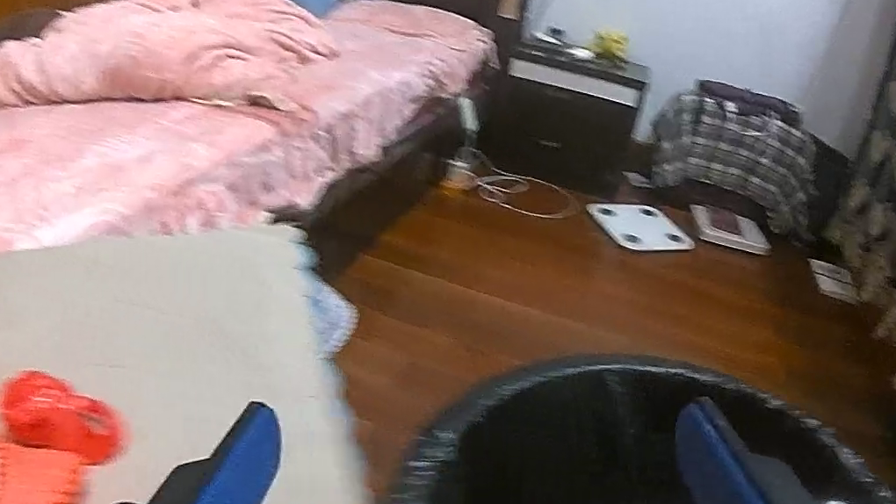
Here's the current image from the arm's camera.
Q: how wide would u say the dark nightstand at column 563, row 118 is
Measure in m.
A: 0.50
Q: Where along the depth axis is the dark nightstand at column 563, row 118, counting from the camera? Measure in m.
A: 1.84
